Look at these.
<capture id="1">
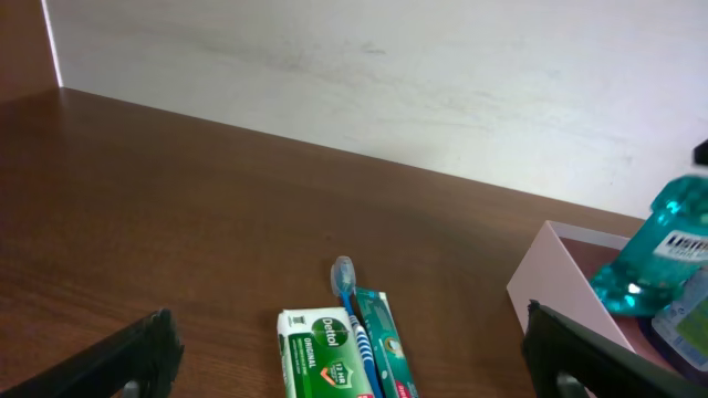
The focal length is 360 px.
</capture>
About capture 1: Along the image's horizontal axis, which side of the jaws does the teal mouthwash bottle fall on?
right
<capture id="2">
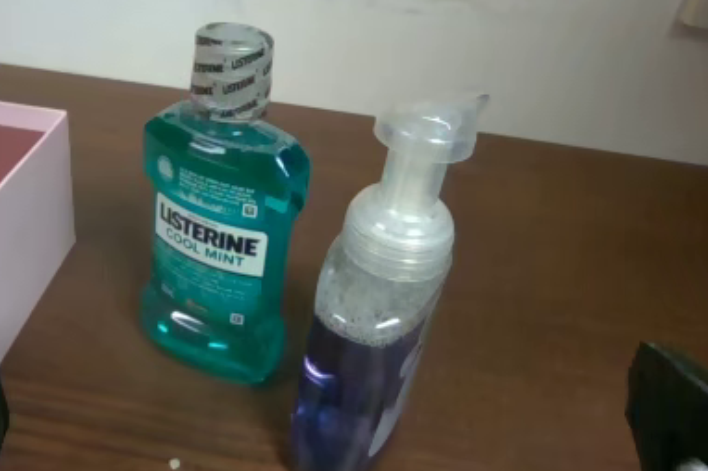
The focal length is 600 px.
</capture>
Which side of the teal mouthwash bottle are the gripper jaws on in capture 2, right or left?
right
